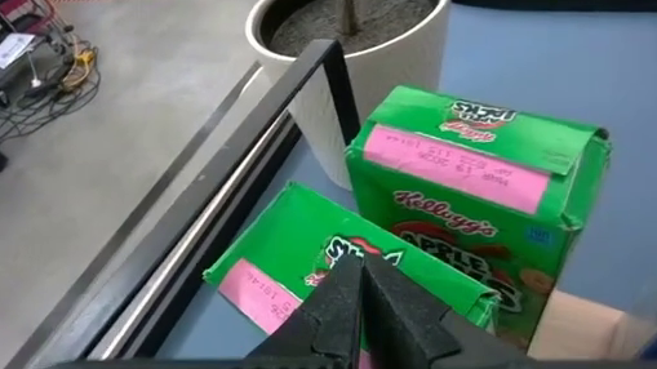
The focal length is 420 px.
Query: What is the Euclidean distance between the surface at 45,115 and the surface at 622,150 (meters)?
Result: 2.74
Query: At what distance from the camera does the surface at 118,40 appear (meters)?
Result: 2.73
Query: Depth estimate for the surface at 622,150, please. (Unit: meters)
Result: 0.30
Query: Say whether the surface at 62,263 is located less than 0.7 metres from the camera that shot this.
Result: No
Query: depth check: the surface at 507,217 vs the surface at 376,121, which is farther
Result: surface at 376,121
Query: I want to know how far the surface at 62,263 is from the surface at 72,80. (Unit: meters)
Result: 1.38
